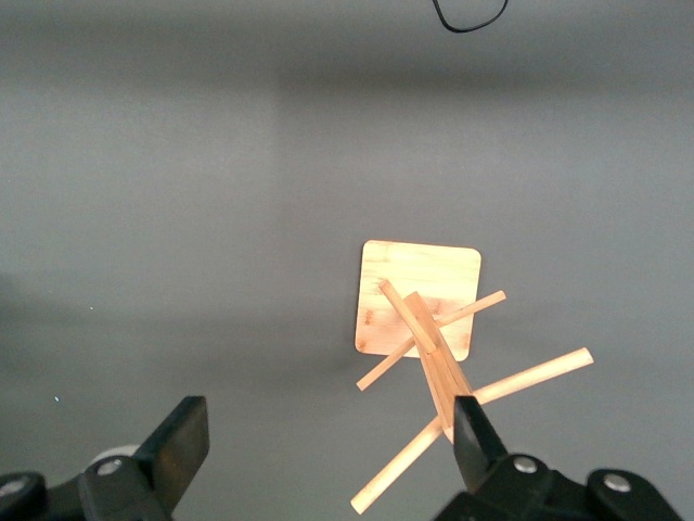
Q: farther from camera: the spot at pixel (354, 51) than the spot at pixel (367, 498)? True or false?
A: true
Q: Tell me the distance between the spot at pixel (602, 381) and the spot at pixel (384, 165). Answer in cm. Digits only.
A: 44.7
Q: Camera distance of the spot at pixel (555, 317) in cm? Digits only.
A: 59.8
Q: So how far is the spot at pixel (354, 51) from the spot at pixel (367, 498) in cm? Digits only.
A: 52.0
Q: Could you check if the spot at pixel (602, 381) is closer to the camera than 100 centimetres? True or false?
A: true
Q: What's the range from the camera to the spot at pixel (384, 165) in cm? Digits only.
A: 57.5
